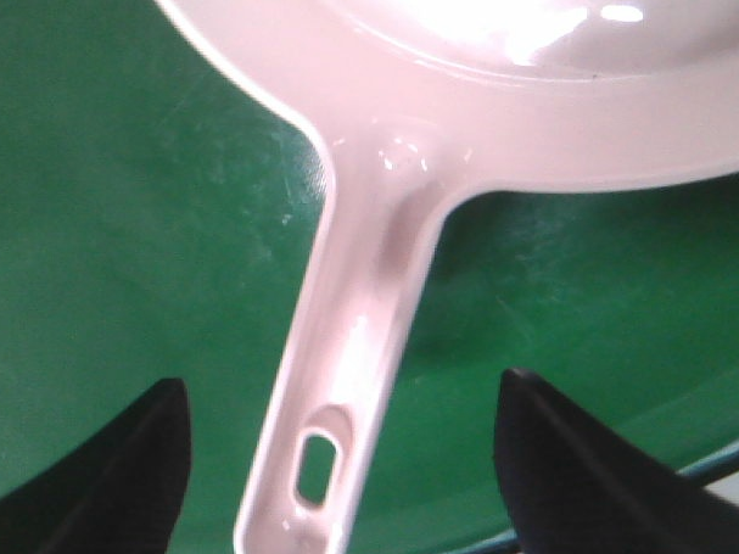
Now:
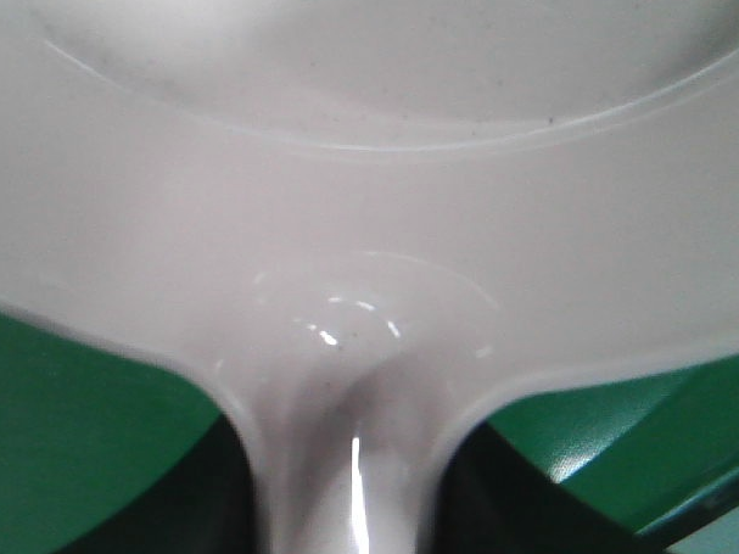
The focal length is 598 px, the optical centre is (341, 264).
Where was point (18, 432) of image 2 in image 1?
[117, 206]
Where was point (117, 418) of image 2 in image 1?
[206, 205]
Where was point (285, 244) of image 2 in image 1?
out of view
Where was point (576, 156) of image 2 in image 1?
out of view
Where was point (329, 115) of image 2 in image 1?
out of view
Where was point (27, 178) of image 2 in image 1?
out of view
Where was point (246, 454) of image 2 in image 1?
on the gripper
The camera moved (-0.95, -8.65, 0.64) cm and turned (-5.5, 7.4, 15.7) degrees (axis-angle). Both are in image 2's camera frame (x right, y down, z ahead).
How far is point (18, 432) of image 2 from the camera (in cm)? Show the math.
Match in image 1: (117, 206)
Lens distortion: small
Without the rotation = (117, 206) rotated by (5.5, -7.4, -15.7) degrees = (6, 221)
Disparity in y = 221 − 432 = -211 px
Pixels from centre = 221 − 264 = -43 px
Depth = (focal length × move down − pixels from centre × move ahead) / disparity = (598 × (-8.65) − (-43) × 0.64) / (-211) = (-5172.7 − (-27.52)) / (-211) = -5145.18 / (-211) = 24.4 cm
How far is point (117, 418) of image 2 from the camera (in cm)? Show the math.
Match in image 1: (206, 205)
Lens distortion: small
Without the rotation = (206, 205) rotated by (5.5, -7.4, -15.7) degrees = (101, 195)
Disparity in y = 195 − 418 = -223 px
Pixels from centre = 195 − 264 = -69 px
Depth = (focal length × move down − pixels from centre × move ahead) / disparity = (598 × (-8.65) − (-69) × 0.64) / (-223) = (-5172.7 − (-44.16)) / (-223) = -5128.54 / (-223) = 23.0 cm
